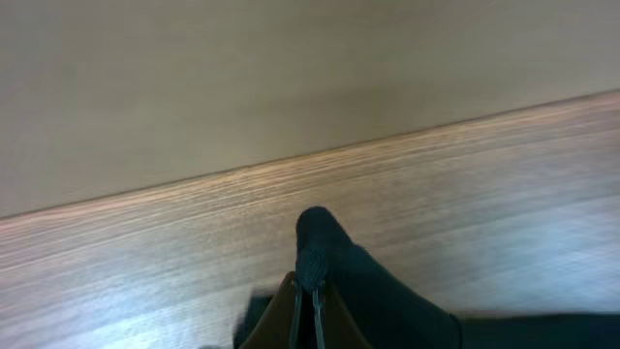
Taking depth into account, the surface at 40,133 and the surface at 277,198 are 165 mm apart.
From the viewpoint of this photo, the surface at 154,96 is 168 mm away.
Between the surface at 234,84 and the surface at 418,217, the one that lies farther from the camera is the surface at 418,217.
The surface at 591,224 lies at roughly 274 mm from the camera.
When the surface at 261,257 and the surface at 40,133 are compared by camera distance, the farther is the surface at 261,257.
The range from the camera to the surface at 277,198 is 276 mm.
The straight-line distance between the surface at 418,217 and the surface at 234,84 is 189 mm.
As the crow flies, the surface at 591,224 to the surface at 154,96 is 359 mm.
